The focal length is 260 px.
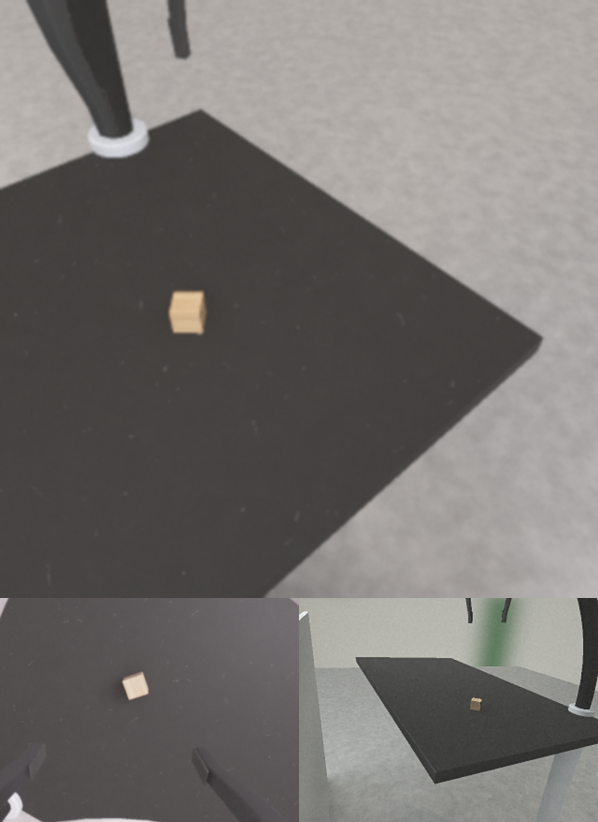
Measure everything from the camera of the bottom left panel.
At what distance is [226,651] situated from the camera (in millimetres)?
437

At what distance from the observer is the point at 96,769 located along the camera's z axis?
0.502m

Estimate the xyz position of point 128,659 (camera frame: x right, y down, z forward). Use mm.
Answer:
(-35, -86, 441)

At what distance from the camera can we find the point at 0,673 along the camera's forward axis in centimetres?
44.7

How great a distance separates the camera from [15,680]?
45.1cm

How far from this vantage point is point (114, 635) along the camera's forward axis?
429 mm

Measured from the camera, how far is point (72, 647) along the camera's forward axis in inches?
17.10

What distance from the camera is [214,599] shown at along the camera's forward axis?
0.411 meters

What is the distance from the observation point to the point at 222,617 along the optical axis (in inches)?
16.55

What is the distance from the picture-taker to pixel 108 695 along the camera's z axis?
45.9 cm
